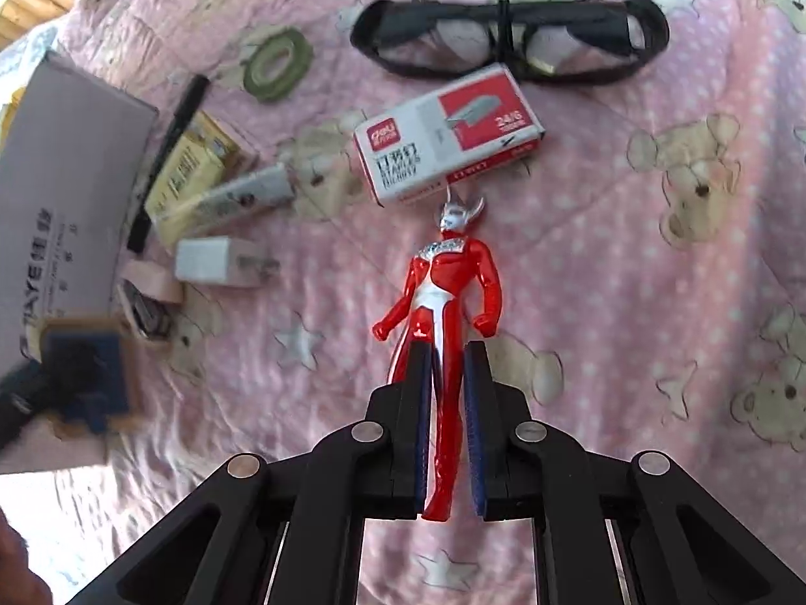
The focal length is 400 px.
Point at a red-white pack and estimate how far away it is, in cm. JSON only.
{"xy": [445, 135], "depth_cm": 15.7}
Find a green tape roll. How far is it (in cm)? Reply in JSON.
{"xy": [278, 65], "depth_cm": 21.4}
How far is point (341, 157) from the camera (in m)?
0.189
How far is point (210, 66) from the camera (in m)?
0.244
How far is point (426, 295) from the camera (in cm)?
13.7
